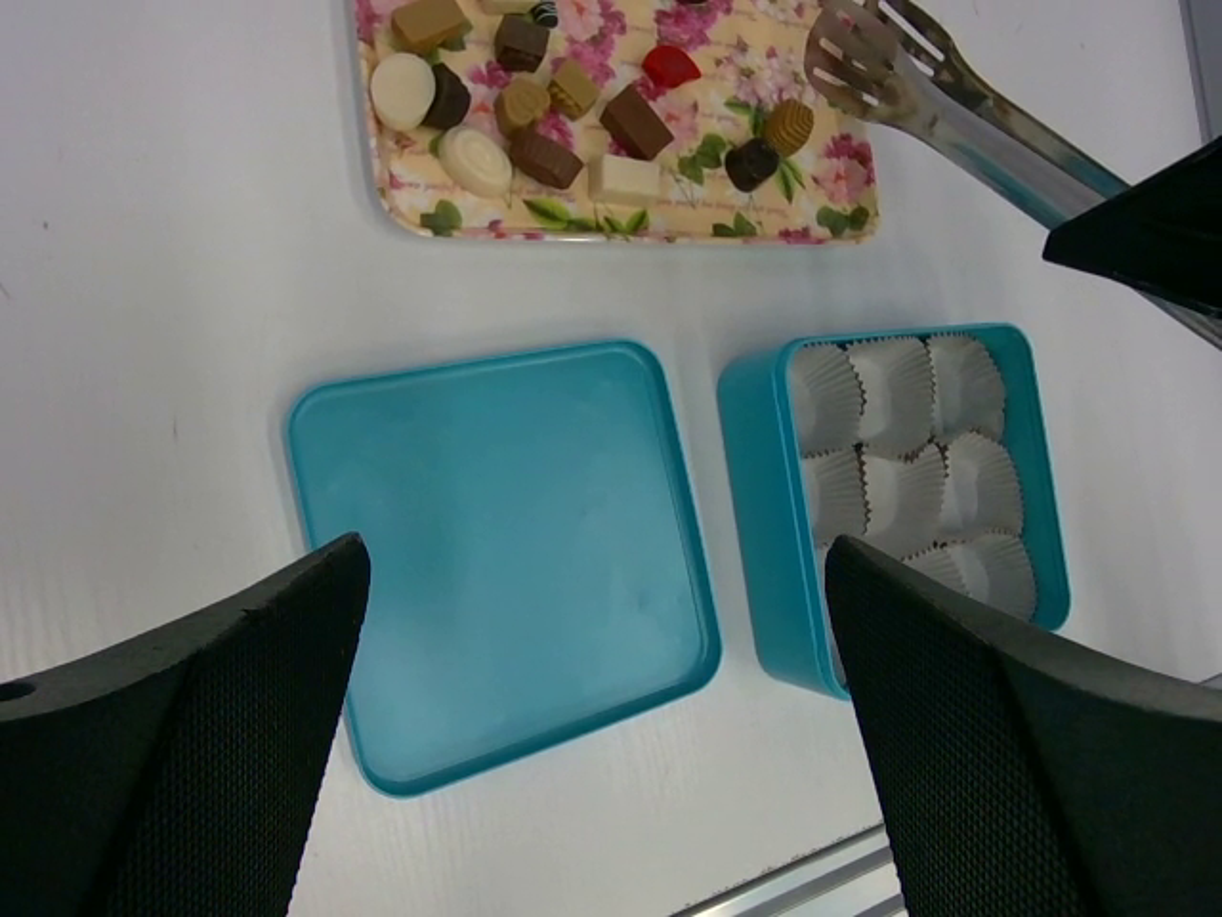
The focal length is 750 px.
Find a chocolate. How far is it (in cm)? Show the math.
Location: (631, 119)
Edge pixels: (612, 99), (657, 151)
Size in the image = sqrt((657 - 612)^2 + (151 - 99)^2) = 69 px
Actual size ≈ 3.4 cm
Distance from the camera = focal length * actual size / size in the image = 750 * 3.4 / 69 = 37.0 cm
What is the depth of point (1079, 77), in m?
0.570
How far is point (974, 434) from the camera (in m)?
0.452
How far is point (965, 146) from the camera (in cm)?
32.9
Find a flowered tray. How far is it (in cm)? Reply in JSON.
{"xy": [745, 42], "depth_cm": 43.7}
